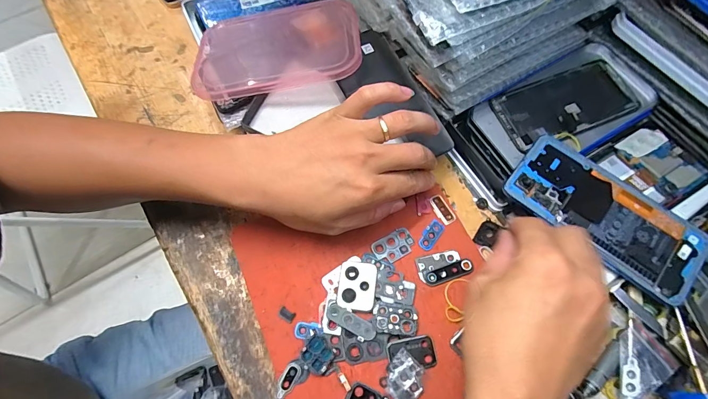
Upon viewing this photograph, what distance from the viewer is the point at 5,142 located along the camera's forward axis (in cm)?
26.1

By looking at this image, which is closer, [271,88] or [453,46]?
[453,46]

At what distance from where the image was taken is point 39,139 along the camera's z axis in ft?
0.881

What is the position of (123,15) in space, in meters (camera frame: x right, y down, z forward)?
(-0.285, -0.227, 0.447)

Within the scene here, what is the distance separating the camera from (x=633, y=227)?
0.964ft

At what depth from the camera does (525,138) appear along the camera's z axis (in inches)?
13.55

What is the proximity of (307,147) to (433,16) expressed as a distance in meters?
0.137

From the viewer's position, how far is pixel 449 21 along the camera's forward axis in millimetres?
272

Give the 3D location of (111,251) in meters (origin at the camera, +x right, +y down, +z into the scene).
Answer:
(-0.673, 0.146, 1.008)

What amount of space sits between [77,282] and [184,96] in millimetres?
858

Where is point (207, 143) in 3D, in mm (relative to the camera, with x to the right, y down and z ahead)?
(-110, -42, 273)

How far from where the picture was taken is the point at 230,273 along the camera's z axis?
323 millimetres

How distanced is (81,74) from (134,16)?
3.89 inches

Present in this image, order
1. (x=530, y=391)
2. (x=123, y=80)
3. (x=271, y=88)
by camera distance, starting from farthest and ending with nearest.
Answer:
(x=123, y=80)
(x=271, y=88)
(x=530, y=391)

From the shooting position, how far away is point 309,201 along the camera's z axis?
10.58 inches

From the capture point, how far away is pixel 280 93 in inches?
14.10

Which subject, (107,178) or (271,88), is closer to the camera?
(107,178)

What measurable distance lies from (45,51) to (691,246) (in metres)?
1.079

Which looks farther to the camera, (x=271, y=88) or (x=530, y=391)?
(x=271, y=88)

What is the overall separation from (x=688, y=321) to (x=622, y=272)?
77mm

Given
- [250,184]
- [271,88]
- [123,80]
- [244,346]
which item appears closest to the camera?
[250,184]

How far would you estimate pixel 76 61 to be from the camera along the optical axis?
41.2cm

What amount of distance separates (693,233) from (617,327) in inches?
3.78
